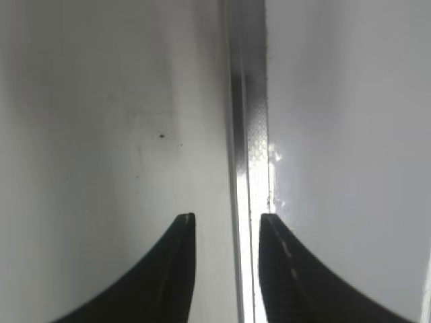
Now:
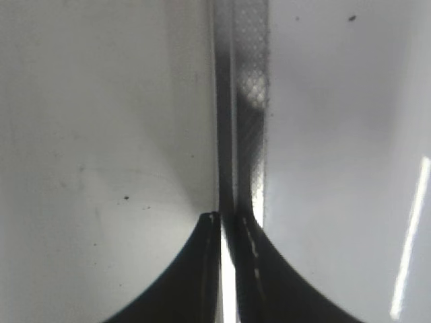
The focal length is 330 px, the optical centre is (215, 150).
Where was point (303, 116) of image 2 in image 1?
[292, 64]
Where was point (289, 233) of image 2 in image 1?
[285, 162]
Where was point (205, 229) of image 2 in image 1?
on the gripper
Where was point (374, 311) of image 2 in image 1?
[361, 236]
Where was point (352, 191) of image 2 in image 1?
[334, 126]
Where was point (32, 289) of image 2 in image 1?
[85, 208]
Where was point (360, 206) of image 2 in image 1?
[342, 139]
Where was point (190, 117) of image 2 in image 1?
[207, 66]
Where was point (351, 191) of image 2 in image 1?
[333, 126]
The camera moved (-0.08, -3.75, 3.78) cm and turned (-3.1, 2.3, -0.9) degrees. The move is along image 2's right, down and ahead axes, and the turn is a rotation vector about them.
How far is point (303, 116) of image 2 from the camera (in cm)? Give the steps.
Match in image 1: (292, 64)
Lens distortion: small
Without the rotation = (292, 64) rotated by (3.1, -2.3, 0.9) degrees = (281, 47)
Parallax in y = 47 - 116 = -69 px
Pixels from centre = 47 - 150 = -103 px
Depth = (focal length * move down - pixels from centre * move ahead) / parallax = (330 * (-3.75) - (-103) * 3.78) / (-69) = (-1237.5 - (-389.34)) / (-69) = -848.16 / (-69) = 12.3 cm
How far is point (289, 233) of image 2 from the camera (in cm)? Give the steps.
Match in image 1: (285, 162)
Lens distortion: small
Without the rotation = (285, 162) rotated by (3.1, -2.3, 0.9) degrees = (271, 145)
Parallax in y = 145 - 233 = -88 px
Pixels from centre = 145 - 150 = -5 px
Depth = (focal length * move down - pixels from centre * move ahead) / parallax = (330 * (-3.75) - (-5) * 3.78) / (-88) = (-1237.5 - (-18.9)) / (-88) = -1218.6 / (-88) = 13.8 cm
